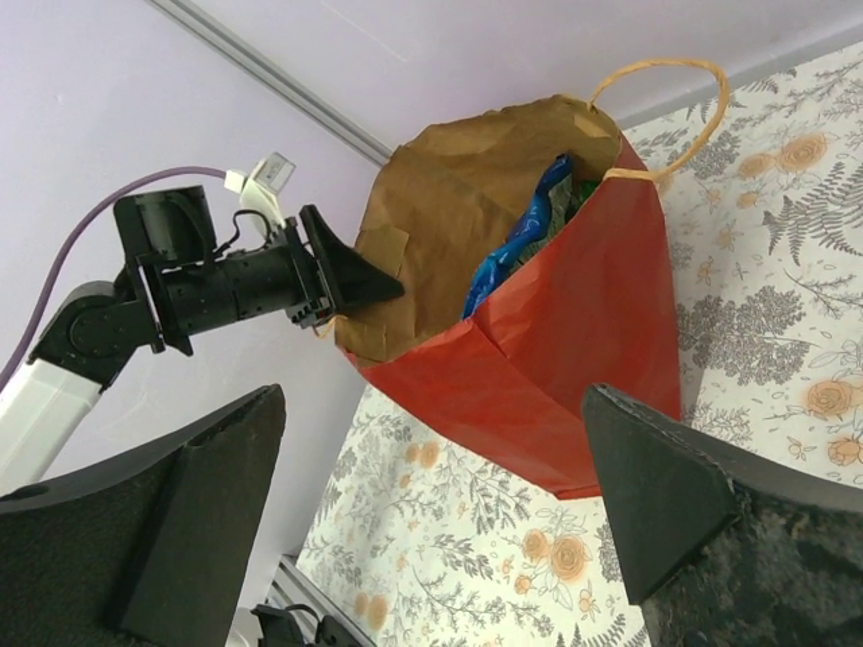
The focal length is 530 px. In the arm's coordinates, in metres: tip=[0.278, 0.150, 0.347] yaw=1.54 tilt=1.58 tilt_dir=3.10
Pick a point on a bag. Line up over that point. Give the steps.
Bag: at (499, 378)
Spot straight below the gripper: (858, 601)
Error right in the image ≈ -0.090 m
Error up in the image ≈ 0.116 m
Image right, in the arm's axes = (cos(yaw), sin(yaw)) = (cos(1.54), sin(1.54)) = (0.031, 1.000)
Image up, in the arm's axes = (-sin(yaw), cos(yaw)) = (-1.000, 0.031)
Move = error right × image right + error up × image up = -0.090 × (0.031, 1.000) + 0.116 × (-1.000, 0.031) = (-0.119, -0.086) m
New position = tip + move = (0.278, 0.150) + (-0.119, -0.086) = (0.159, 0.064) m
Length of the move = √((-0.119)² + (-0.086)²) = 0.147 m
Lined up before the move (within 0.02 m)? 0.147 ≥ 0.02, so no
